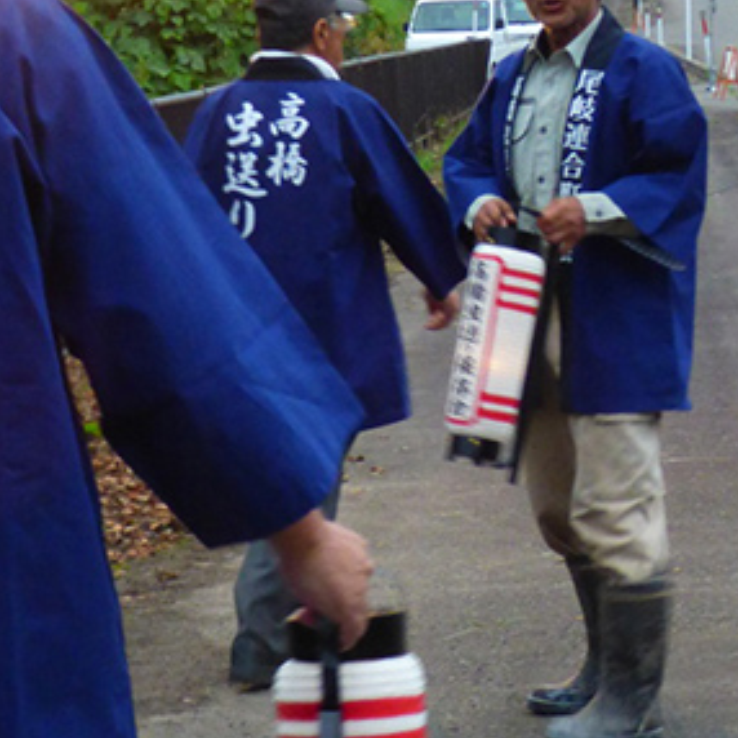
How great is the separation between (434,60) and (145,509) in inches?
577

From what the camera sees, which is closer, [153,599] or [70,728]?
[70,728]

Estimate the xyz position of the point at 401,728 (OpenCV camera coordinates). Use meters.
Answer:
(0.03, 0.36, 2.14)

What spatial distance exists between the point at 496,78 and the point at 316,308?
760mm

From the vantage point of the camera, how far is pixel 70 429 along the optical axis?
1.95 metres

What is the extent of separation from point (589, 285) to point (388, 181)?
82cm

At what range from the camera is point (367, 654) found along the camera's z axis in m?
2.16

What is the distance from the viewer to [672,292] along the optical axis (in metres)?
4.90

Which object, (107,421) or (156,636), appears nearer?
(107,421)

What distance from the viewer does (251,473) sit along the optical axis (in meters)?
1.99

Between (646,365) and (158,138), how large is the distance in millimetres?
2940

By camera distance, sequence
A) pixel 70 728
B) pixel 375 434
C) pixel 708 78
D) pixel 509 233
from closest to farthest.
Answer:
pixel 70 728
pixel 509 233
pixel 375 434
pixel 708 78

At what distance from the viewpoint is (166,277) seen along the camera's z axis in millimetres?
1960

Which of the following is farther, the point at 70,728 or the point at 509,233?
the point at 509,233

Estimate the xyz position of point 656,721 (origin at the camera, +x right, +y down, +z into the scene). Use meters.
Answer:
(0.67, 0.83, 5.00)

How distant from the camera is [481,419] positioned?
475cm

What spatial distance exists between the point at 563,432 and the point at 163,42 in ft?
29.5

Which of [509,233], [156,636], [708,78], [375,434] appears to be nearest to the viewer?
[509,233]

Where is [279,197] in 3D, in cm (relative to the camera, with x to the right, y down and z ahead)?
(-23, -44, 553)

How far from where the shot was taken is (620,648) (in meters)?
4.88

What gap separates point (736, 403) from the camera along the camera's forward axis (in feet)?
29.0

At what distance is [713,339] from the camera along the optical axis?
10348 mm

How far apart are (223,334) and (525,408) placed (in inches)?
121
